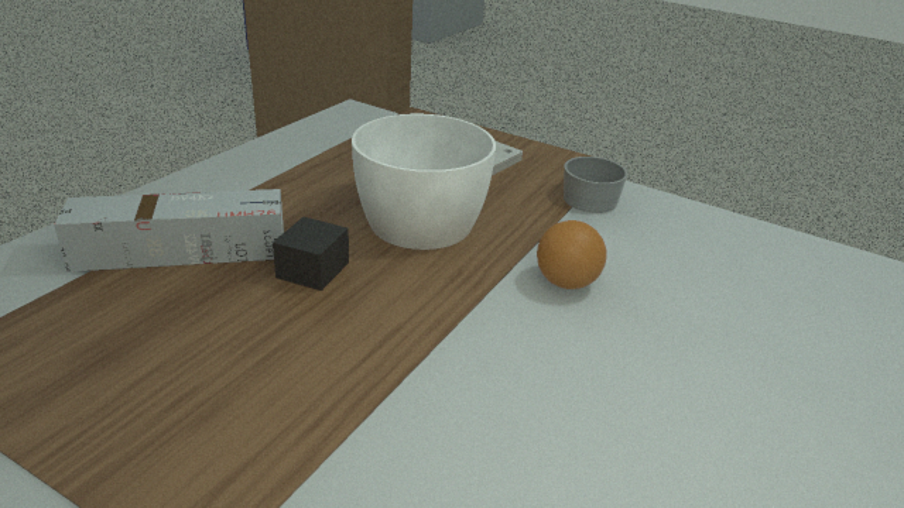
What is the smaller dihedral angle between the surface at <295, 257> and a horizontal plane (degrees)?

89

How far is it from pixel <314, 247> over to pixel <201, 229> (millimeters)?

96

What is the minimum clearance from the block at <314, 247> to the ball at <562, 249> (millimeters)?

157

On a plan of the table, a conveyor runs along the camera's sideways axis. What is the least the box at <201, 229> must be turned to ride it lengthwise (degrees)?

12

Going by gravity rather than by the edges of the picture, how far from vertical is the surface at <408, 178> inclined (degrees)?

0

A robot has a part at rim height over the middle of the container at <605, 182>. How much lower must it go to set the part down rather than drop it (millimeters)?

27

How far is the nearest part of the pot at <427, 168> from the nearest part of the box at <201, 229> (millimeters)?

65

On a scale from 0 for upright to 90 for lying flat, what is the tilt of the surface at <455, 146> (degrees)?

5

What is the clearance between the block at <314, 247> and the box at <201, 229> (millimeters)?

9

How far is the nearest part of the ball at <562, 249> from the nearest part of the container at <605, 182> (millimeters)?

98

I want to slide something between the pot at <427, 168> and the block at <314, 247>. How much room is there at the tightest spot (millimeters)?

36

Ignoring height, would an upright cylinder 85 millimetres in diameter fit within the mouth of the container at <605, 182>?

no

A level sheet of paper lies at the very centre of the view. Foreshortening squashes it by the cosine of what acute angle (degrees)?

58

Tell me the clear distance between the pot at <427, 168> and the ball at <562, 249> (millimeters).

66

